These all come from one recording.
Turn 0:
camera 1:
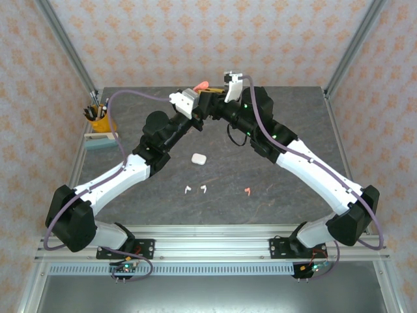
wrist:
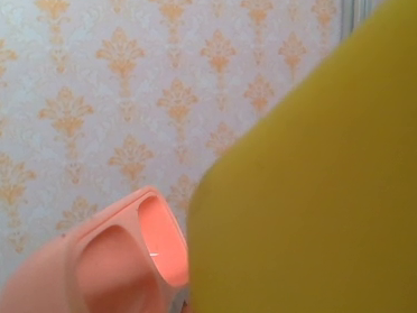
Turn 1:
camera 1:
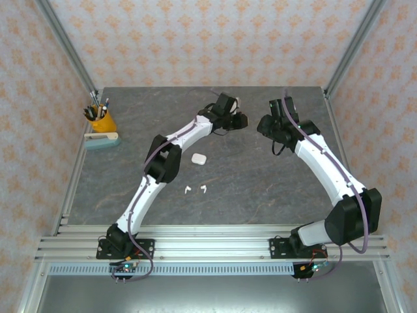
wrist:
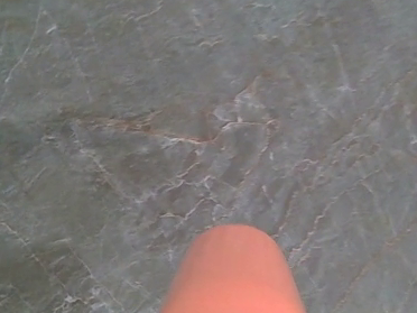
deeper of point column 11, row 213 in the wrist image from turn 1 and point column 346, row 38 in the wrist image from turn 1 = Point column 346, row 38 in the wrist image from turn 1
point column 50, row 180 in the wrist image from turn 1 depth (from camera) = 0.127m
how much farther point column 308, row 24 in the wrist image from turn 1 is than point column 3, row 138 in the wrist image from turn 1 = 0.086m
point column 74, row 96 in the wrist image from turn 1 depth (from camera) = 0.137m
